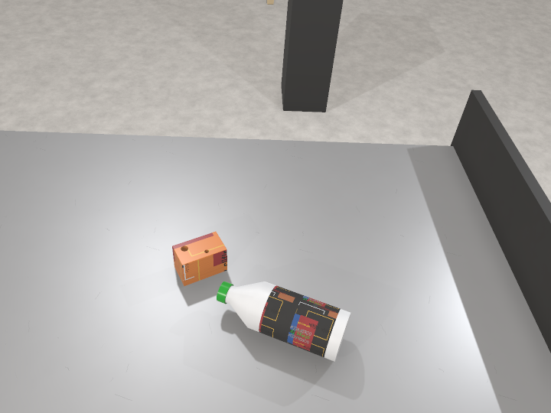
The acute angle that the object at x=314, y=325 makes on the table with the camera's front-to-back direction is 72°.
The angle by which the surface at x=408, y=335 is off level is 0°.
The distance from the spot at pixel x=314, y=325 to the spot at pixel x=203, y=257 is 200 mm.
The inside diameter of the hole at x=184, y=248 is 11 mm.
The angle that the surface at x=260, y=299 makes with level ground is 20°.
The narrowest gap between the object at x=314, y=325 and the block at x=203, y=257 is 47 mm.
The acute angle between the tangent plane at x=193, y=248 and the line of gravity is 90°.
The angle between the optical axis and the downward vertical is 46°.
